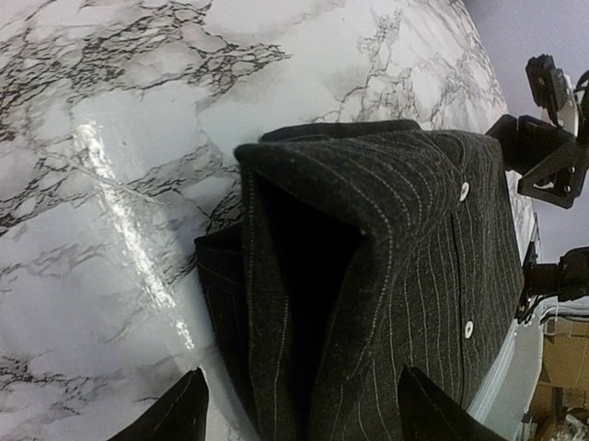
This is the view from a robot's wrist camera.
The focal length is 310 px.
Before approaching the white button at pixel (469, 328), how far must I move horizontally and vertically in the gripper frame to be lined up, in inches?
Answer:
4.3 right, 1.8 down
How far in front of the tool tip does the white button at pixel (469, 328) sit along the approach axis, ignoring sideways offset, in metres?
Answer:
0.070
